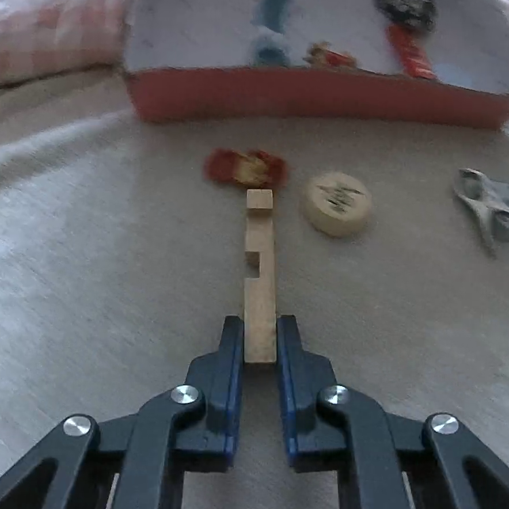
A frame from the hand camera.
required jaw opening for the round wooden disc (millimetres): 31
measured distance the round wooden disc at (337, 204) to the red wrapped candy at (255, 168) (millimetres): 41
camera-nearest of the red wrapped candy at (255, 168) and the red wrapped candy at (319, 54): red wrapped candy at (255, 168)
